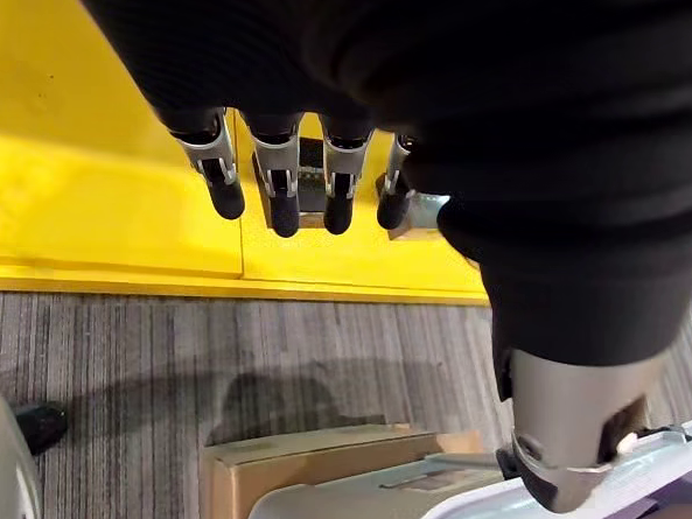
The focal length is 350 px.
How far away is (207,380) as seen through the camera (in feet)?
1.755

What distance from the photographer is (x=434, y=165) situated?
0.063 meters

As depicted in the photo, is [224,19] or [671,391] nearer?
[224,19]

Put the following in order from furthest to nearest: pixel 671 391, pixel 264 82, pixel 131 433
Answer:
pixel 671 391 > pixel 131 433 > pixel 264 82

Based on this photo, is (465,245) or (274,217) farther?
(274,217)

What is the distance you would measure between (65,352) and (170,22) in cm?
55.9

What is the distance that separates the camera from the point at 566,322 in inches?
2.38

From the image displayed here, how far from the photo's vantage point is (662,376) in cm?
109.5

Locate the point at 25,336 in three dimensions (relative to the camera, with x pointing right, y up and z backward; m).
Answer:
(-0.412, -0.100, -0.466)

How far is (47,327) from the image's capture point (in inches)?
18.88

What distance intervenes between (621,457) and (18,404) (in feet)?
1.989

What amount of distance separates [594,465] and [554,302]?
59mm

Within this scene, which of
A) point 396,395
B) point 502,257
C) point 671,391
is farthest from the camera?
point 671,391

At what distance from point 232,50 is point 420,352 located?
714 millimetres

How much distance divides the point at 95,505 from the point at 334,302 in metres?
0.434

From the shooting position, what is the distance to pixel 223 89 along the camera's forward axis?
8.5 cm

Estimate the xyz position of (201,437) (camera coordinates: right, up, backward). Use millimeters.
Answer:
(-209, -259, -507)

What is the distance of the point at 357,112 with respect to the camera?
0.351ft

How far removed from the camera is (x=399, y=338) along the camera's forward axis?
2.329 feet

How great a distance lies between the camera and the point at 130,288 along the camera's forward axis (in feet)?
1.660

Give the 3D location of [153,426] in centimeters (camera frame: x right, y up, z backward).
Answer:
(-26.6, -23.1, -48.9)

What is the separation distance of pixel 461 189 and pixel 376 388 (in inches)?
25.37

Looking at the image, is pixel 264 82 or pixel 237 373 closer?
pixel 264 82
